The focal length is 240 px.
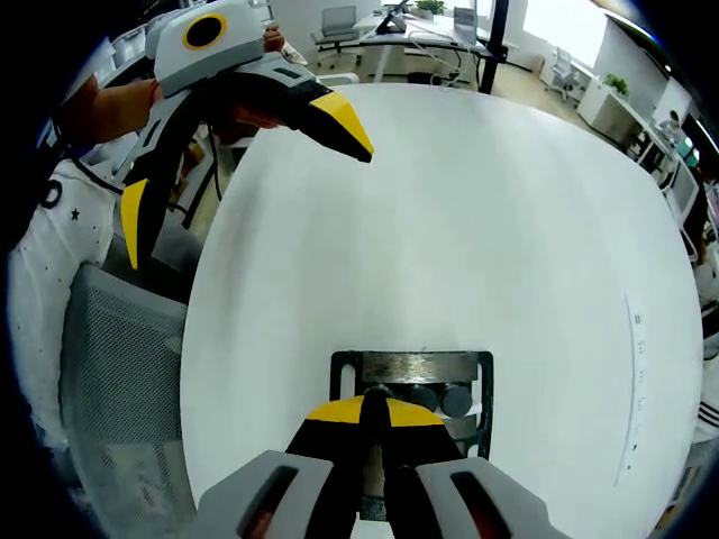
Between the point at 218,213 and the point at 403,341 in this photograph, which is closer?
the point at 403,341

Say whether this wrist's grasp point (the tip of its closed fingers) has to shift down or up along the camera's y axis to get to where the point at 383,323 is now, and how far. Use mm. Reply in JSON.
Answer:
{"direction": "up", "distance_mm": 27}

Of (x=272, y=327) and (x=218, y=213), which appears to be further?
(x=218, y=213)

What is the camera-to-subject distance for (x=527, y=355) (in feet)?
0.603

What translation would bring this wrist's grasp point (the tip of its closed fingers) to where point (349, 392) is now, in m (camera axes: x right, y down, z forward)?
(-0.021, 0.029, 0.059)

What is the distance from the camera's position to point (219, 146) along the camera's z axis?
0.632m

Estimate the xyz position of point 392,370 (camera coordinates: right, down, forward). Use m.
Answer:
(0.015, 0.056, 0.149)

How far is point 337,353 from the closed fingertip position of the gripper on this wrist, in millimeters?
76

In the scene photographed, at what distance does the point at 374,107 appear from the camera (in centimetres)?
32.5

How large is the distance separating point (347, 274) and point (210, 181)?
5.559 ft

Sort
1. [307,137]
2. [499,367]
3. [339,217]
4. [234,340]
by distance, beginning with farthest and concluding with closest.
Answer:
1. [307,137]
2. [339,217]
3. [234,340]
4. [499,367]

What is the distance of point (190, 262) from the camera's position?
0.290m

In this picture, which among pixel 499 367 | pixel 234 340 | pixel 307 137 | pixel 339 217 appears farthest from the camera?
pixel 307 137

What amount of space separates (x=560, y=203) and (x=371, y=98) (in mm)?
362

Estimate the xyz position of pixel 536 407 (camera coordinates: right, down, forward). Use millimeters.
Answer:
(159, 118, 165)

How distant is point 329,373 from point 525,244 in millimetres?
241

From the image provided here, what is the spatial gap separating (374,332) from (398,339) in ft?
0.069

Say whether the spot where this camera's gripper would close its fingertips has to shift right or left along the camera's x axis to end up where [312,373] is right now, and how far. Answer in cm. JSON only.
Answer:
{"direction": "left", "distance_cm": 5.4}

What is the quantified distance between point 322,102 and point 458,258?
181 mm

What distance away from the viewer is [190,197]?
3.678ft

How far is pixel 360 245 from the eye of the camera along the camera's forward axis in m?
0.233

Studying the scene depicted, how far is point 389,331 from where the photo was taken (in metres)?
0.202

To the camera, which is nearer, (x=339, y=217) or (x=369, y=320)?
(x=369, y=320)

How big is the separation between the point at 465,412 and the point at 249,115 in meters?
0.251

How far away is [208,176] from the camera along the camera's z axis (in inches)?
49.16

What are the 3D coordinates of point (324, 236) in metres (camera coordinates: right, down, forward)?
(-0.047, -0.049, 0.239)

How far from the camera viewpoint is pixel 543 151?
0.280 m
